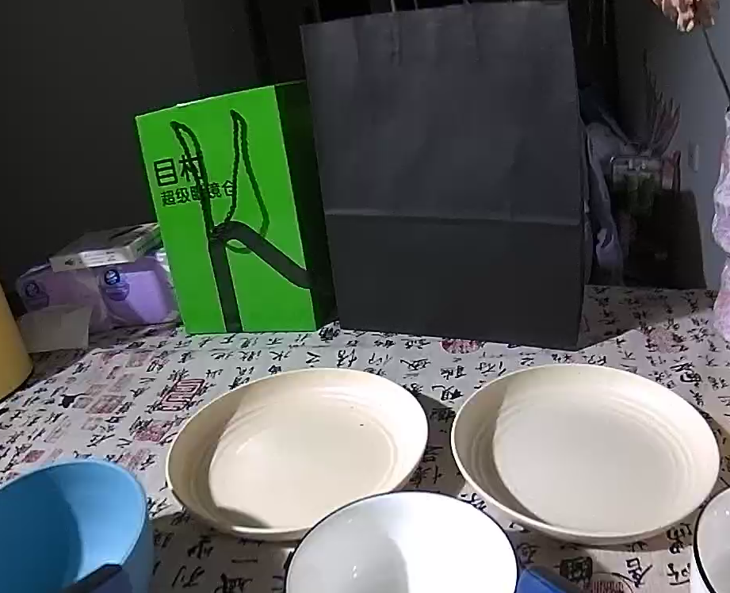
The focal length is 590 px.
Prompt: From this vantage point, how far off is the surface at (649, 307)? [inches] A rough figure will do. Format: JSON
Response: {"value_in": 25}

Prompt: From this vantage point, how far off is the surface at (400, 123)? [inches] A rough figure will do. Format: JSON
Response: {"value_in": 22}

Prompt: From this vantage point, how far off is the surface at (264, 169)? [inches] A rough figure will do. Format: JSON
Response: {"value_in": 24}

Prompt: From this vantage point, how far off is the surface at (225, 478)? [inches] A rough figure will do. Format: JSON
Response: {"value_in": 17}

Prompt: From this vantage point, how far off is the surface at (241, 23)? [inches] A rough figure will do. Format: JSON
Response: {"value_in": 129}

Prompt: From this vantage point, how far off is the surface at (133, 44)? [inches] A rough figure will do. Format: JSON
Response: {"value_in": 104}

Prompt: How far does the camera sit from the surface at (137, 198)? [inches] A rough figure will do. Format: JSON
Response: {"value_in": 117}

